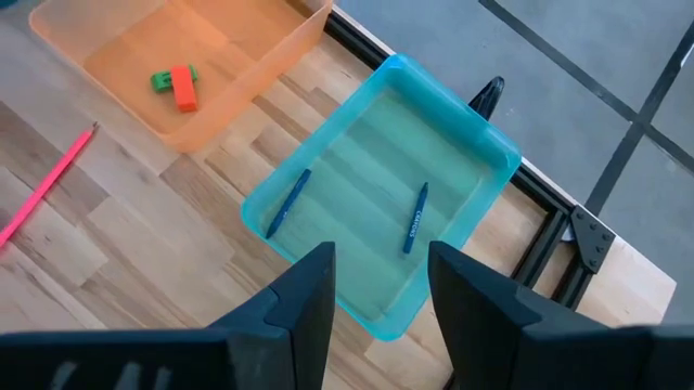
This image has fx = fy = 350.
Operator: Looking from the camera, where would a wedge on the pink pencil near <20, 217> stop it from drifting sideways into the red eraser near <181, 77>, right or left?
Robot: Right
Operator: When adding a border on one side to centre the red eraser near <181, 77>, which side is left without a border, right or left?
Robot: Right
